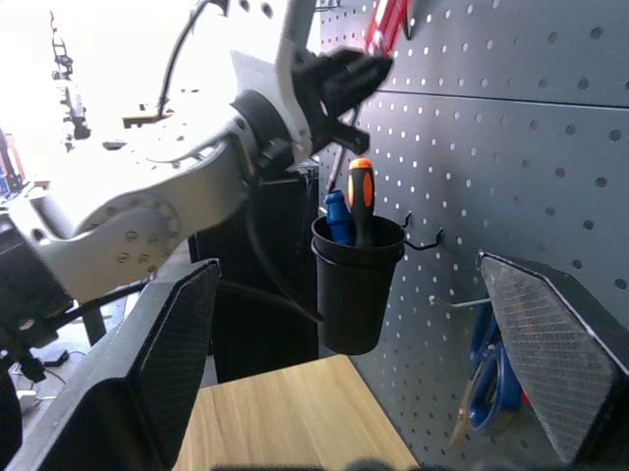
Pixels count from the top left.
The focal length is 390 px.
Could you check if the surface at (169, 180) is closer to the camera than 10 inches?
Yes

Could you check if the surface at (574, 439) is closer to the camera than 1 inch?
No

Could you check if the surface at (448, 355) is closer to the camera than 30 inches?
Yes

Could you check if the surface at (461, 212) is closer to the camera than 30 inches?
Yes

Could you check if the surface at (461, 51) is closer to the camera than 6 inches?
No

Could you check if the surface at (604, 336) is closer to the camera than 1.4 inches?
No

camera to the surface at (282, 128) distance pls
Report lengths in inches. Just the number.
8.9

